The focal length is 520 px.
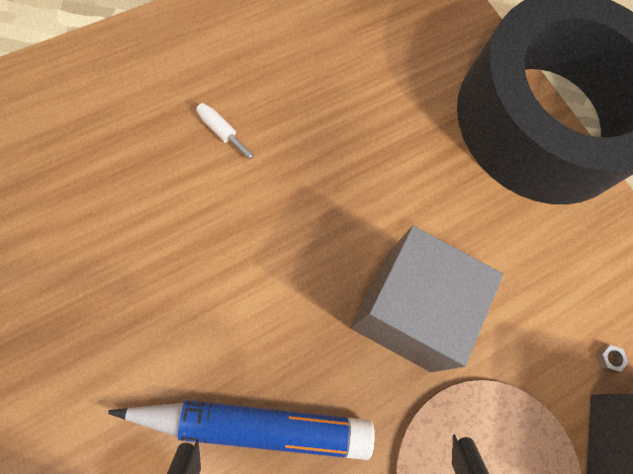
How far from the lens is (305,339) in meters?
0.273

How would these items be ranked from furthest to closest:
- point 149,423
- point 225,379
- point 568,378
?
point 568,378, point 225,379, point 149,423

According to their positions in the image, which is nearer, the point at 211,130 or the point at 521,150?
the point at 521,150

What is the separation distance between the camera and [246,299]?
0.275 m

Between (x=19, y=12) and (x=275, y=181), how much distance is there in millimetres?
186

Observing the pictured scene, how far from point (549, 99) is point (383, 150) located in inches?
4.71

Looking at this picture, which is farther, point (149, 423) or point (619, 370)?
point (619, 370)

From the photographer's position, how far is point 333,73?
324 millimetres

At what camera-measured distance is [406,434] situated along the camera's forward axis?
260mm

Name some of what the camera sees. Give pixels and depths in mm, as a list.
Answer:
- block (428, 302): 236 mm
- plug (222, 127): 294 mm
- marker (257, 428): 240 mm
- nut (618, 357): 286 mm

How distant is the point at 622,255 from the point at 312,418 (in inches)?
8.18

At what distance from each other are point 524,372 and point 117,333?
21.5 centimetres

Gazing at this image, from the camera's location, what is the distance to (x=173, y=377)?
10.22 inches

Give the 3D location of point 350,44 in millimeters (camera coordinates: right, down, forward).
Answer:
(22, -122, 332)

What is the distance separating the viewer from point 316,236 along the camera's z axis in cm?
29.1

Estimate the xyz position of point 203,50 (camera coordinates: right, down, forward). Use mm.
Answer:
(-69, -114, 318)

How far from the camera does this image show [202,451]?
0.251 metres

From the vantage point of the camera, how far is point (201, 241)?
28.2 centimetres
